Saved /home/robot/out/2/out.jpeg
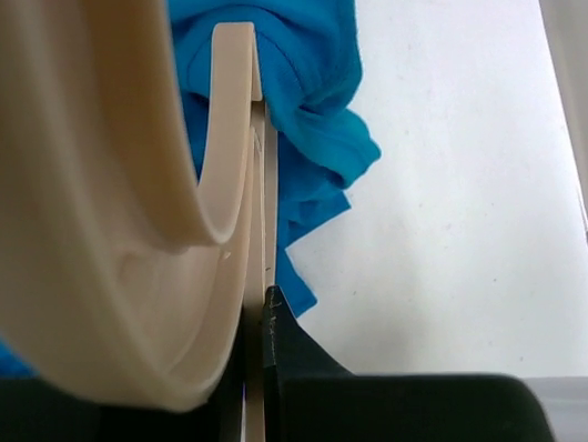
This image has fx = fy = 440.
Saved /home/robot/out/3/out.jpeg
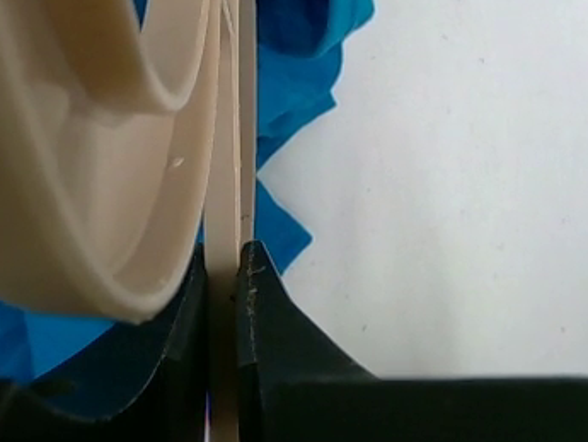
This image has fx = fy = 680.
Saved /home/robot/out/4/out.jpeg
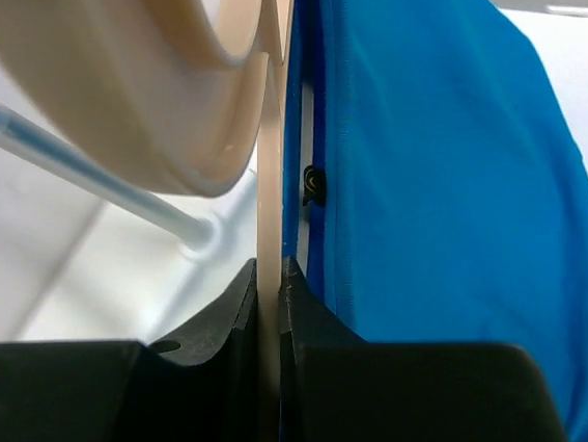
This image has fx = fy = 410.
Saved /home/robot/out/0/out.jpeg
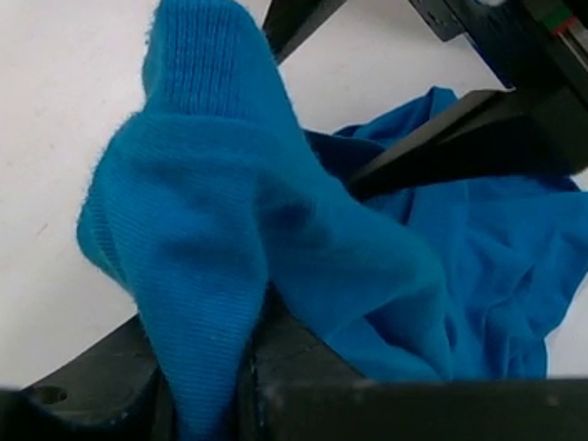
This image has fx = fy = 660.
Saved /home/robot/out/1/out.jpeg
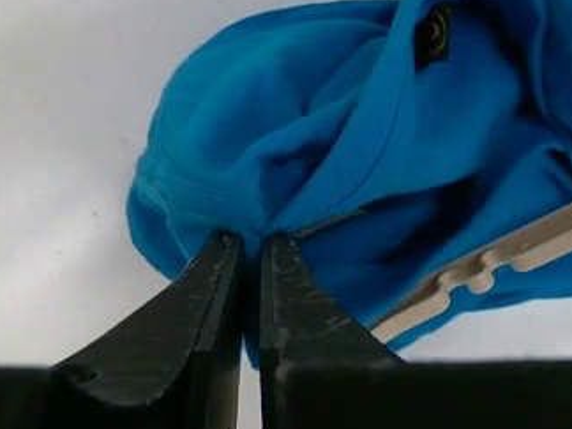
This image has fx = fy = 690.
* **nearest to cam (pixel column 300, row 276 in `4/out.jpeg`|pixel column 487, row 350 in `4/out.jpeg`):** pixel column 487, row 350 in `4/out.jpeg`
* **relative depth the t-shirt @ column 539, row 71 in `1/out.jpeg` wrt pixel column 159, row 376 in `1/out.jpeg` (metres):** 0.161
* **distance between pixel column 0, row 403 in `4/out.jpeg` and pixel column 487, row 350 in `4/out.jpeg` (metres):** 0.038
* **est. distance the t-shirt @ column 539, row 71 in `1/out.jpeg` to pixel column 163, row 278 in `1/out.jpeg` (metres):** 0.177
